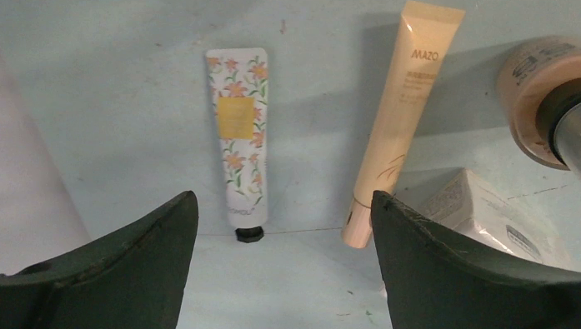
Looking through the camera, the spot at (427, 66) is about 6 inches away.
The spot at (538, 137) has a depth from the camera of 4 inches.
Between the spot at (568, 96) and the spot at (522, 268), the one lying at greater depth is the spot at (568, 96).
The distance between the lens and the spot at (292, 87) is 8 inches.
